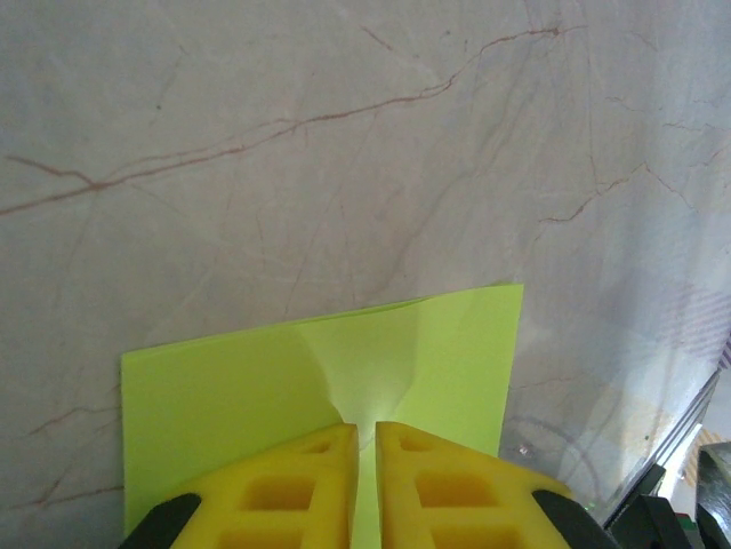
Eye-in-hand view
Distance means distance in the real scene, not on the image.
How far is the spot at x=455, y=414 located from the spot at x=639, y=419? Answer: Around 9.4in
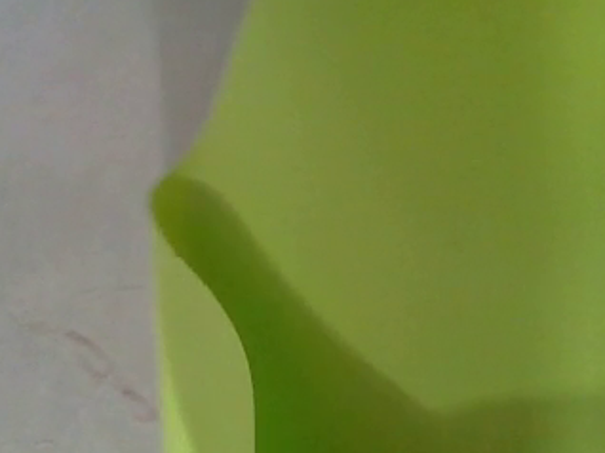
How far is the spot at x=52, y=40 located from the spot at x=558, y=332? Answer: Around 4.0in
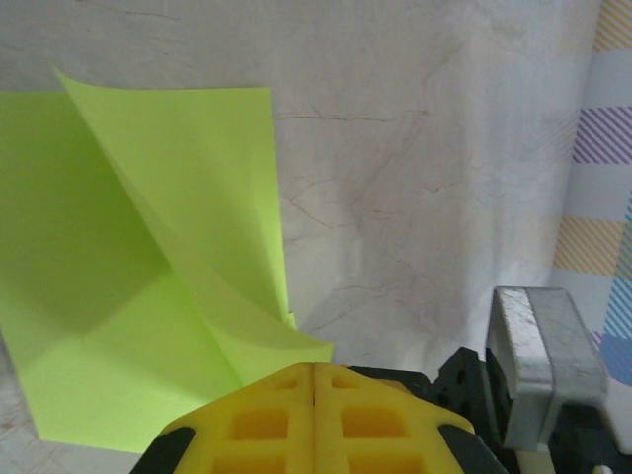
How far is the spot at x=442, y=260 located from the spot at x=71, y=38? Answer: Around 10.2in
